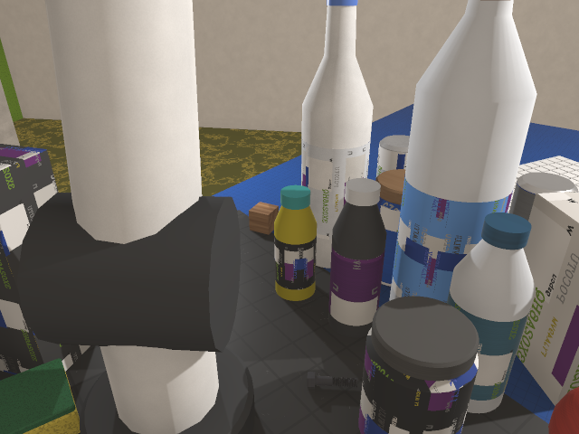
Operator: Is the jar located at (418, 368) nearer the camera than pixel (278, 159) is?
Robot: Yes.
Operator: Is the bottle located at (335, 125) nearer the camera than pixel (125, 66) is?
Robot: No.
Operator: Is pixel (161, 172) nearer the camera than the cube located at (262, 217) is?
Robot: Yes.
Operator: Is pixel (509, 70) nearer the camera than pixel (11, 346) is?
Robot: Yes.
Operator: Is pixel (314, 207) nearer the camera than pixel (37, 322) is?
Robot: No.
